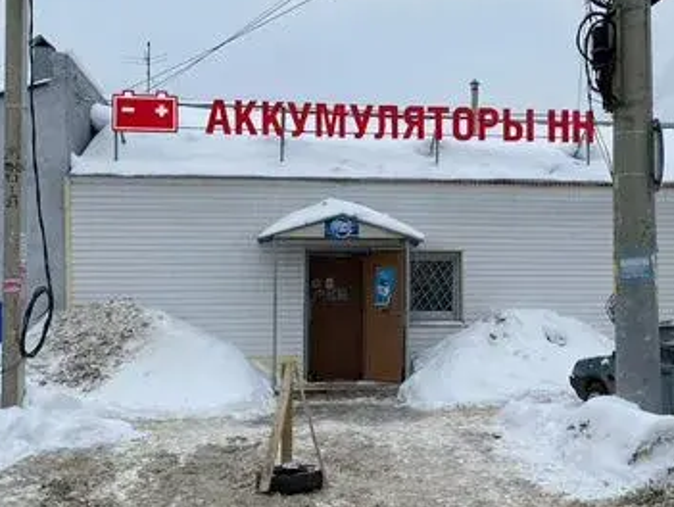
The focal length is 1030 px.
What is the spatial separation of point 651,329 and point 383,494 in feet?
10.4

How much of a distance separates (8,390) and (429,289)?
25.6 ft

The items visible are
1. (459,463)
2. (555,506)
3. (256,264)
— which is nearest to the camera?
(555,506)

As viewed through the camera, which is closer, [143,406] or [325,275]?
[143,406]

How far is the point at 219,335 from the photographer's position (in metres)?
16.4

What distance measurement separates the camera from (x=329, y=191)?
660 inches

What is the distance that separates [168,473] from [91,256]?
25.3 ft

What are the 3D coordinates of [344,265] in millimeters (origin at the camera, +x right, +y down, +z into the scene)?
(133, 206, 16966)

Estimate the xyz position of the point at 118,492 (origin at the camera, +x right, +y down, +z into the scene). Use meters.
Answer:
(-1.76, 1.94, 8.56)

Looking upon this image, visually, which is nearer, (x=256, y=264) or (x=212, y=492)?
(x=212, y=492)

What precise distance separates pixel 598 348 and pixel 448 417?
4.34m

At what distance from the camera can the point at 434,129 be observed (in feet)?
58.0

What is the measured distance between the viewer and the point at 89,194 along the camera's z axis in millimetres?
16370

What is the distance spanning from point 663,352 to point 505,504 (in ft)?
13.1

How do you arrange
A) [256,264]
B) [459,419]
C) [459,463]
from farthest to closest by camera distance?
1. [256,264]
2. [459,419]
3. [459,463]

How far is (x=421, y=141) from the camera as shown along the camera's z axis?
18.2m

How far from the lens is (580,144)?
18396mm

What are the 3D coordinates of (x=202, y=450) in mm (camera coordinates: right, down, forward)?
(-1299, 1920, 10234)

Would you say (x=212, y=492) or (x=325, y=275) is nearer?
(x=212, y=492)

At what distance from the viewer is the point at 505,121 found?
1797cm

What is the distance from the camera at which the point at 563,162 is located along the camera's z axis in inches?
705

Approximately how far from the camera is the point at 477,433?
1100 cm

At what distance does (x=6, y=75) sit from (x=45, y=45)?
6308 millimetres
